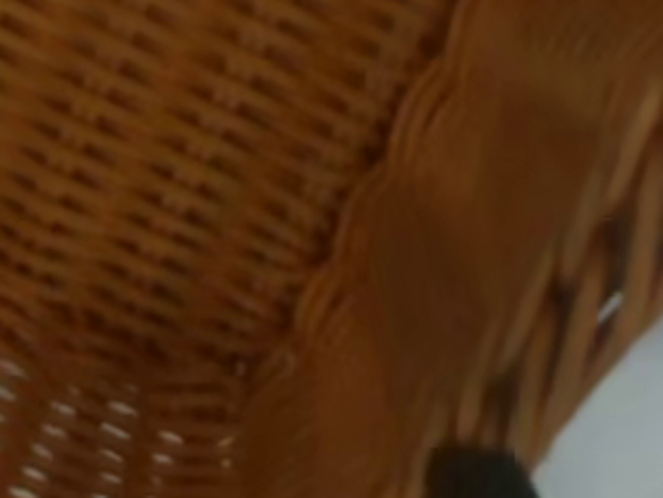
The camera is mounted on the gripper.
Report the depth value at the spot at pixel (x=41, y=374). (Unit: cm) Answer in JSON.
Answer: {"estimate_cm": 26.1}
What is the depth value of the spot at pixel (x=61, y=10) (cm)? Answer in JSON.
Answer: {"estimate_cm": 25.5}
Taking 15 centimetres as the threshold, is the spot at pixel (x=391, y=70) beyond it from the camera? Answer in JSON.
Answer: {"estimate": true}
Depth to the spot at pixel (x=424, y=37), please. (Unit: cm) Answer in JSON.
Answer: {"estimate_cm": 25.0}
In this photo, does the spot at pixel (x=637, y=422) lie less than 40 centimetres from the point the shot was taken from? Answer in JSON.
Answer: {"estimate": true}
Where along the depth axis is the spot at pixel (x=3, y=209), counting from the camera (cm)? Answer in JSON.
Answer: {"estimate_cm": 26.4}
